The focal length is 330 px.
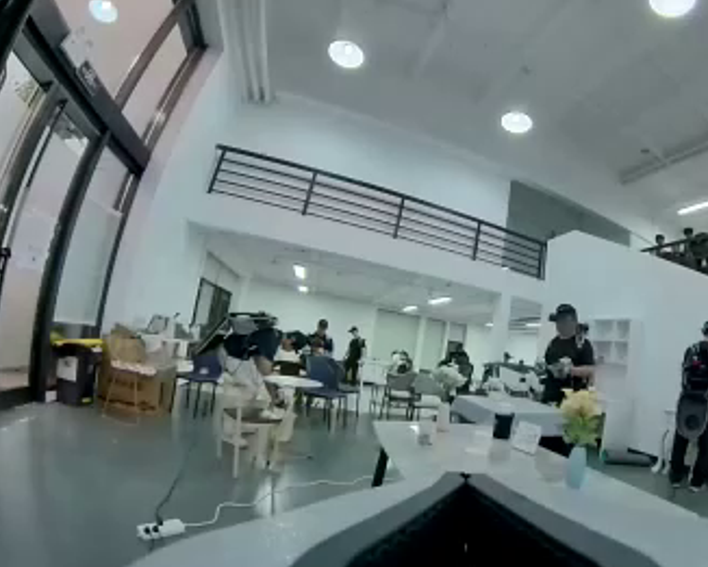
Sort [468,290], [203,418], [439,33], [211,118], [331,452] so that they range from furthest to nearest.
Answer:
[468,290], [211,118], [439,33], [203,418], [331,452]

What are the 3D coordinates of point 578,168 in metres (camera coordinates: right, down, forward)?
(4.628, -2.654, 5.782)

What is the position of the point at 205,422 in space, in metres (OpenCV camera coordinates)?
(-1.632, 1.404, 3.383)

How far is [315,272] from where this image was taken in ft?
20.200

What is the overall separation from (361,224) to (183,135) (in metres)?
2.806

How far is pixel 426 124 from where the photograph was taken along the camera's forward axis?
18.784 ft

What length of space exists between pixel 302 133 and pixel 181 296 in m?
3.232

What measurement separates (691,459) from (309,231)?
228.10 inches

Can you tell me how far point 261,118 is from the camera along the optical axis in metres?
5.530

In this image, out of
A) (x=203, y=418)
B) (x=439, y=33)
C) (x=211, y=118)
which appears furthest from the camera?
(x=211, y=118)

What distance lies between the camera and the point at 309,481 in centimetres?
230.9

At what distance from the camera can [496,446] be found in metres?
1.126

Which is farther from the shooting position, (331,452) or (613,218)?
(613,218)

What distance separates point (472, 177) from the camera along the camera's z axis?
581.3 cm

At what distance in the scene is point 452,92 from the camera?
5.121 meters

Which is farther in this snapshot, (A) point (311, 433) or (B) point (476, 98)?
(B) point (476, 98)

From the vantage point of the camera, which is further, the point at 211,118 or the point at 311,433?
the point at 211,118

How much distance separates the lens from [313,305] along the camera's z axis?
640.8cm

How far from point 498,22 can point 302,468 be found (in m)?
5.725

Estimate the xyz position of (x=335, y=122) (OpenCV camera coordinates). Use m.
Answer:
(-0.425, -2.784, 5.671)

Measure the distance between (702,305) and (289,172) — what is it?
619.3 centimetres

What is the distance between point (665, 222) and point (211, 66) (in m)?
8.853

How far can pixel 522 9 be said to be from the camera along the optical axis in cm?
330.6
